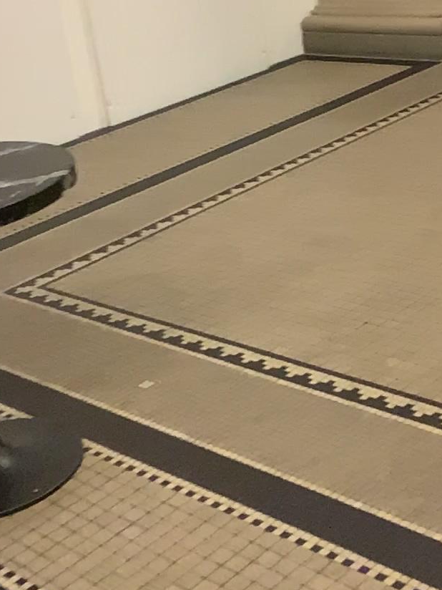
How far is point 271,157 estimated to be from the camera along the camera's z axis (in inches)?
187

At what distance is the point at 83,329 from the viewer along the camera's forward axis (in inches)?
135

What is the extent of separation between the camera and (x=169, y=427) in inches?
112

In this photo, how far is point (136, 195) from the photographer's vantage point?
452 centimetres

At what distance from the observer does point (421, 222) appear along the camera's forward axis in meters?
3.83

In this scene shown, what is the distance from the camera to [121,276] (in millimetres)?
3771

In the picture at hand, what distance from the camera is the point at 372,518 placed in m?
2.36

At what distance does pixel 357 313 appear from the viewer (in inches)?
128
